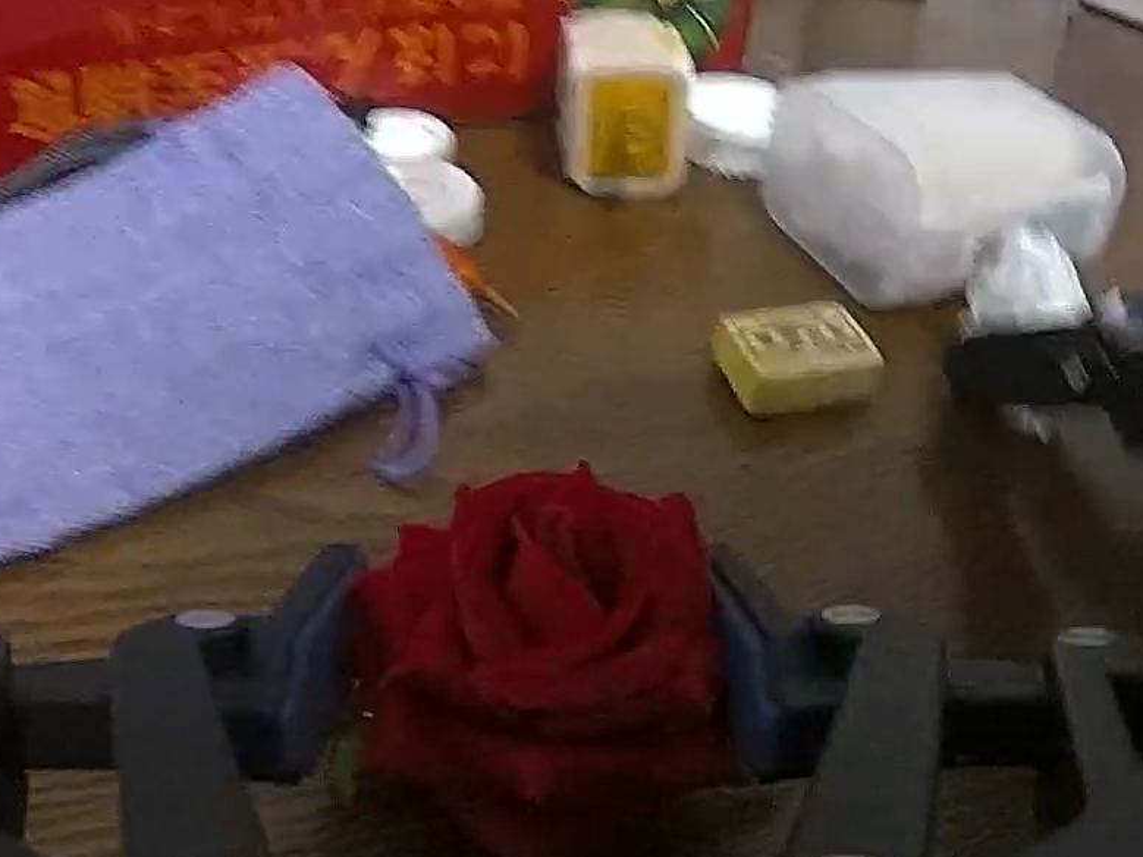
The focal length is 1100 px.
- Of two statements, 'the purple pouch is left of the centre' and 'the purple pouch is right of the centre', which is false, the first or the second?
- The second.
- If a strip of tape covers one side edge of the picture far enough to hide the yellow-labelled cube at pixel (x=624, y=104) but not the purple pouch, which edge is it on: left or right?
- Right.
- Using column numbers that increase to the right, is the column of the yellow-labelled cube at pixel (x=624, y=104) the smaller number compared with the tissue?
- Yes.
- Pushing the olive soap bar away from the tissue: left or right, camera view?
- Left.
